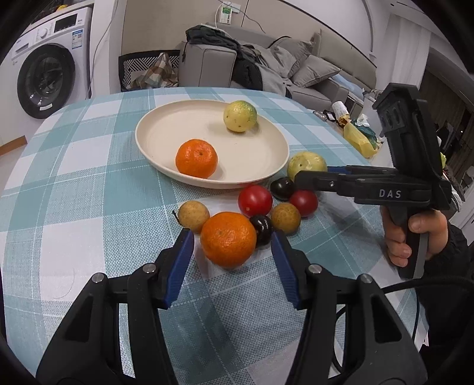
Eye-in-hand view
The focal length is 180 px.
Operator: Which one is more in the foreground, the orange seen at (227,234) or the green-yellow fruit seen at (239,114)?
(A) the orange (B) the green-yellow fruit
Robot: (A) the orange
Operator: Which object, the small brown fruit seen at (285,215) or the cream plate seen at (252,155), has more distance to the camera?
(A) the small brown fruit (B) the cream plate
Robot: (B) the cream plate
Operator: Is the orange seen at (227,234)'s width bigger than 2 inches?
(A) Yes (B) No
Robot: (B) No
